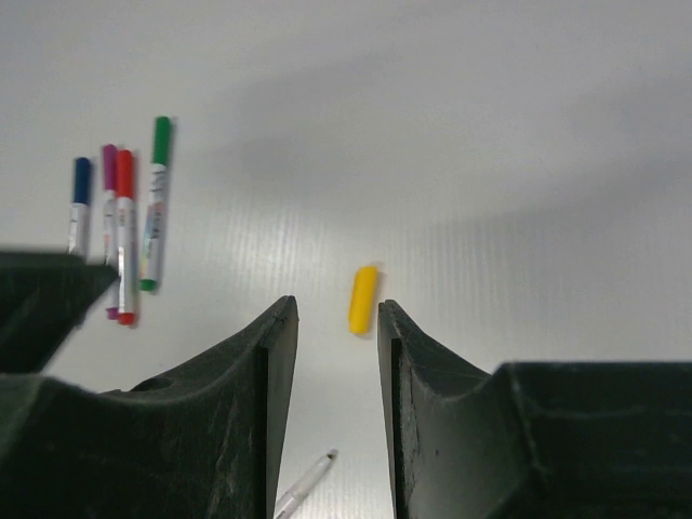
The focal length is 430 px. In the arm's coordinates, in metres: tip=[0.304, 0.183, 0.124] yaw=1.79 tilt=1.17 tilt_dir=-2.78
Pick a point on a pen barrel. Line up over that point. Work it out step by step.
Pen barrel: at (152, 249)
Where the gripper would land: (408, 333)
Offset right in the picture ≈ -0.188 m
Offset up in the picture ≈ 0.065 m
Picture right, in the arm's axes = (cos(yaw), sin(yaw)) = (cos(1.79), sin(1.79)) = (-0.217, 0.976)
Picture up, in the arm's axes = (-sin(yaw), cos(yaw)) = (-0.976, -0.217)
Move = offset right × picture right + offset up × picture up = -0.188 × (-0.217, 0.976) + 0.065 × (-0.976, -0.217) = (-0.023, -0.198) m
Goal = tip + move = (0.304, 0.183) + (-0.023, -0.198) = (0.281, -0.015) m
Length of the move = √((-0.023)² + (-0.198)²) = 0.199 m
Lined up before the move (within 0.02 m)? 0.199 ≥ 0.02, so no
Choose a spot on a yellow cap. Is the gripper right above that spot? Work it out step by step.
Yellow cap: at (366, 276)
Where the gripper would land: (408, 333)
Offset right in the picture ≈ -0.023 m
Offset up in the picture ≈ 0.034 m
Picture right, in the arm's axes = (cos(yaw), sin(yaw)) = (cos(1.79), sin(1.79)) = (-0.217, 0.976)
Picture up, in the arm's axes = (-sin(yaw), cos(yaw)) = (-0.976, -0.217)
Move = offset right × picture right + offset up × picture up = -0.023 × (-0.217, 0.976) + 0.034 × (-0.976, -0.217) = (-0.028, -0.030) m
Goal = tip + move = (0.304, 0.183) + (-0.028, -0.030) = (0.276, 0.153) m
Length of the move = √((-0.028)² + (-0.030)²) = 0.041 m
Lined up (within 0.02 m)? 0.041 ≥ 0.02, so no
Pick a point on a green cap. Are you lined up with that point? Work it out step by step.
Green cap: at (162, 124)
Where the gripper would land: (408, 333)
Offset right in the picture ≈ -0.191 m
Offset up in the picture ≈ 0.168 m
Picture right, in the arm's axes = (cos(yaw), sin(yaw)) = (cos(1.79), sin(1.79)) = (-0.217, 0.976)
Picture up, in the arm's axes = (-sin(yaw), cos(yaw)) = (-0.976, -0.217)
Move = offset right × picture right + offset up × picture up = -0.191 × (-0.217, 0.976) + 0.168 × (-0.976, -0.217) = (-0.123, -0.223) m
Goal = tip + move = (0.304, 0.183) + (-0.123, -0.223) = (0.181, -0.040) m
Length of the move = √((-0.123)² + (-0.223)²) = 0.255 m
Lined up (within 0.02 m)? 0.255 ≥ 0.02, so no
